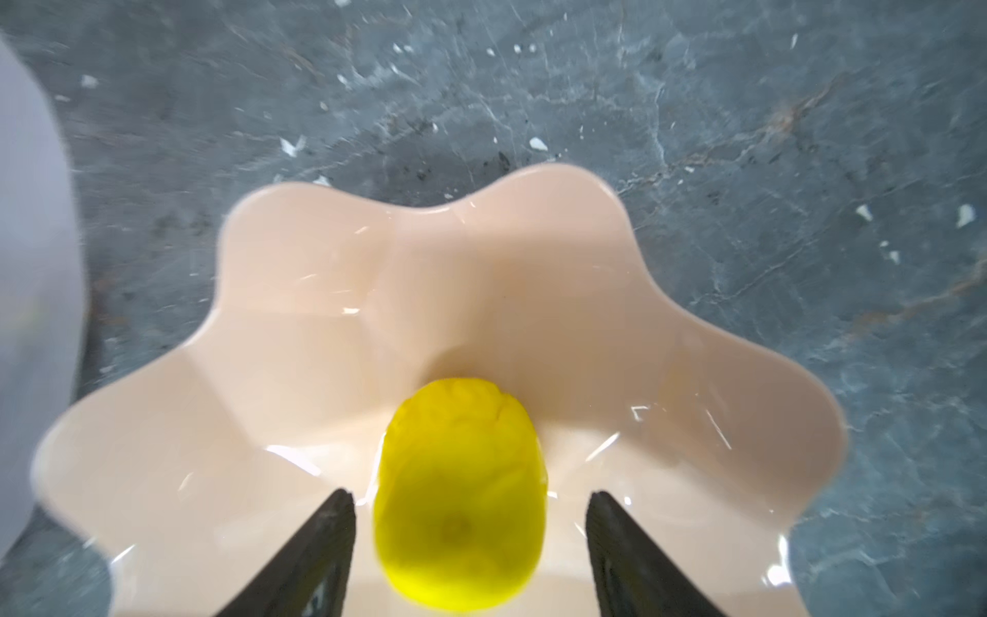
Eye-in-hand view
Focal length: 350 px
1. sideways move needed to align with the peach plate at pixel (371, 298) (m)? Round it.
0.04 m to the left to line up with the peach plate at pixel (371, 298).
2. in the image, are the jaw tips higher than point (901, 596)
Yes.
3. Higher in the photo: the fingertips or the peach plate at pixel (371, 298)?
The peach plate at pixel (371, 298) is higher in the photo.
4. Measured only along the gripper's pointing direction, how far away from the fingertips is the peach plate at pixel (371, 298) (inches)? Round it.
About 3 in along the axis.
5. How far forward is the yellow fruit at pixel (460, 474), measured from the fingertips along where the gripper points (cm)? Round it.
About 1 cm.
